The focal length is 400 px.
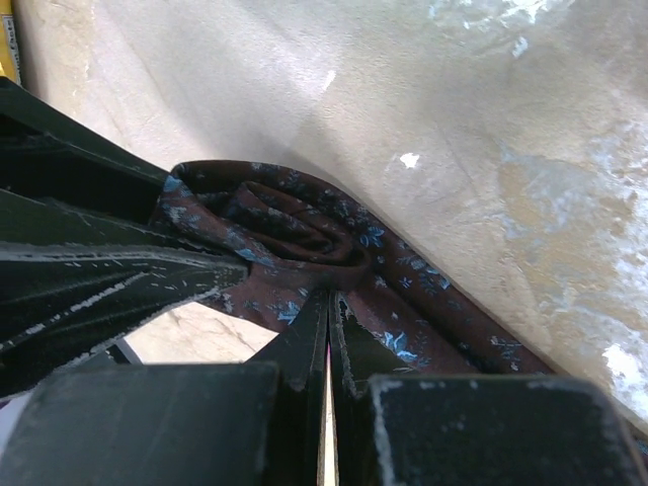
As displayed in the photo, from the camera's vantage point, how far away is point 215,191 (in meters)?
0.133

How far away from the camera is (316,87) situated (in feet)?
0.514

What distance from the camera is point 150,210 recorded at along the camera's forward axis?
0.426 ft

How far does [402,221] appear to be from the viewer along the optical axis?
0.508 ft

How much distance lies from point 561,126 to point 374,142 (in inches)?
2.45

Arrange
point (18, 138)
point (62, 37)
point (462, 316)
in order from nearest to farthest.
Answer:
point (18, 138) < point (462, 316) < point (62, 37)

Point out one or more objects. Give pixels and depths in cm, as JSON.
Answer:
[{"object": "roll", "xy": [295, 228], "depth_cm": 14.1}]

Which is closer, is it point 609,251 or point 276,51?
point 609,251

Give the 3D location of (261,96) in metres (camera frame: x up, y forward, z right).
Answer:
(0.066, 0.170, -0.030)

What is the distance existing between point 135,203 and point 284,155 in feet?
0.226

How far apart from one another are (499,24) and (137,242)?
12.3 cm

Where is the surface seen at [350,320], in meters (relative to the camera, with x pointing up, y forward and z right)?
(-0.020, 0.111, 0.005)

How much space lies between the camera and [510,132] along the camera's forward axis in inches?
4.99

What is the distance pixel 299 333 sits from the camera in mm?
100

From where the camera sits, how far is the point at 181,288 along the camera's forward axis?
0.127m

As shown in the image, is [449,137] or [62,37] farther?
[62,37]

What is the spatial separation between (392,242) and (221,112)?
0.101 m

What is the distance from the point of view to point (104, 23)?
0.206 metres
